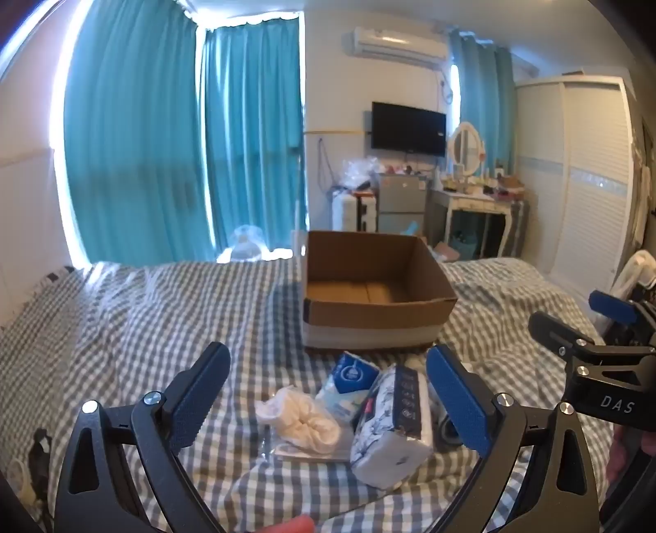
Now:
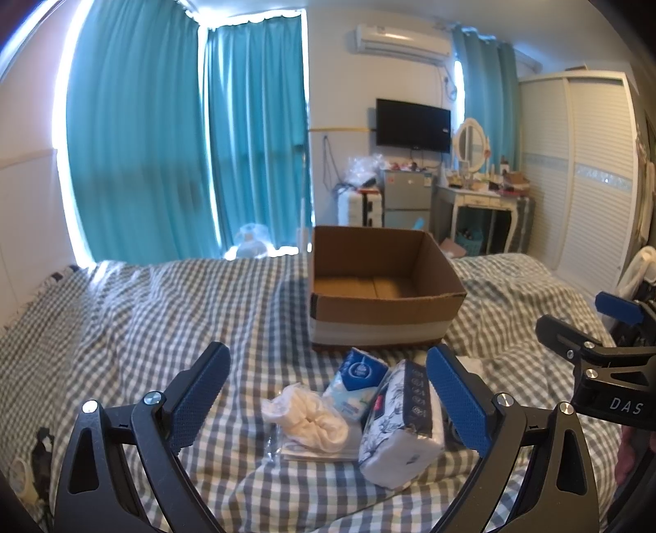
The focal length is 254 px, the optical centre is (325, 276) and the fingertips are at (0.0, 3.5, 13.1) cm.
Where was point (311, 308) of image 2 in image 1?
[304, 313]
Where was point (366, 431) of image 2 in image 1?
[358, 432]
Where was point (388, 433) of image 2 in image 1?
[378, 435]
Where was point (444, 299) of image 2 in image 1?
[436, 303]
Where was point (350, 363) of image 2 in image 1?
[342, 366]
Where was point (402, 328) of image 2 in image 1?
[393, 332]
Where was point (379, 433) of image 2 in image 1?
[370, 434]
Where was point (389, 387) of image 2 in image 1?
[380, 390]
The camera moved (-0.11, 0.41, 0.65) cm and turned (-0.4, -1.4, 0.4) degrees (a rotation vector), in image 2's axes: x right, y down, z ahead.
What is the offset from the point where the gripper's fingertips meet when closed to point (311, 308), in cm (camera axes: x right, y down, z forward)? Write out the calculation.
Same point in image 1: (304, 313)
Lens distortion: small
Without the rotation = (304, 313) rotated by (0.4, 1.4, -0.4) degrees = (311, 311)
Shift in y = 311 - 308 = 3 px, too small to triangulate
Estimated depth: about 30.4 cm
Right of the camera = (x - centre x) * depth / focal length = (311 - 325) * 30.4 / 254 = -1.7 cm
Down from the camera = (y - centre y) * depth / focal length = (308 - 276) * 30.4 / 254 = 3.8 cm
From the fingertips = (right, down, depth) - fingertips = (-1.7, 3.8, 30.4) - (0.0, 3.5, 13.1) = (-1.7, 0.3, 17.3) cm
Between the fingers? no
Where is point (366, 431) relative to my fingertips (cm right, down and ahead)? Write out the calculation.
Same point in image 1: (358, 432)
Lens distortion: too large to triangulate
Estimated depth: about 19.8 cm
Right of the camera: about 3.7 cm
Down from the camera: about 14.1 cm
From the fingertips = (right, down, depth) - fingertips = (3.7, 14.1, 19.8) - (0.0, 3.5, 13.1) = (3.7, 10.6, 6.7) cm
Between the fingers? no
